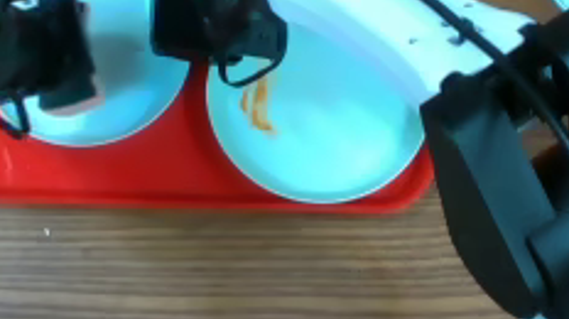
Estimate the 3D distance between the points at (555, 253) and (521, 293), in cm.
2.5
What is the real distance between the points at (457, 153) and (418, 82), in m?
0.059
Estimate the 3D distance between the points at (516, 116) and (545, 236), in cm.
6.2
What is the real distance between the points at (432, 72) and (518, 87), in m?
0.044
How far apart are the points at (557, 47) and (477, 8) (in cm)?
5.4
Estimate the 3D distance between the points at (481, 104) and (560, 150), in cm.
7.3
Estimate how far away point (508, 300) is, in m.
0.544
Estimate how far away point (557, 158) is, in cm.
54.0
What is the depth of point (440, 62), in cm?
52.8
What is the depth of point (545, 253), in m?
0.515
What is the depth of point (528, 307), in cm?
52.6
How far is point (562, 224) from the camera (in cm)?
51.8
